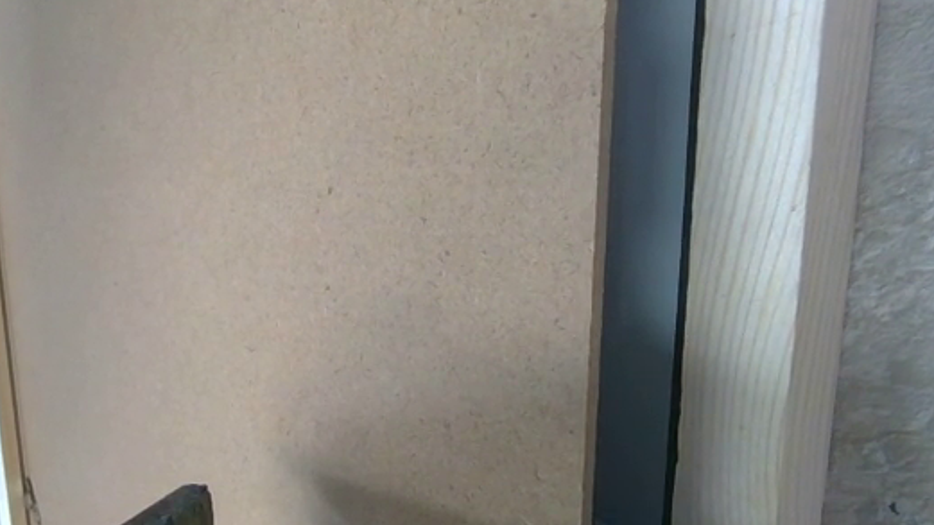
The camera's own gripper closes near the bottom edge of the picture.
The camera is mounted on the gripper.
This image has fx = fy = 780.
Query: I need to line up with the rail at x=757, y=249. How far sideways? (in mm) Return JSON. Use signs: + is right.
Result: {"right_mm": 58}
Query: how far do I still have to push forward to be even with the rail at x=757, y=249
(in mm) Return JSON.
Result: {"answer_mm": 8}
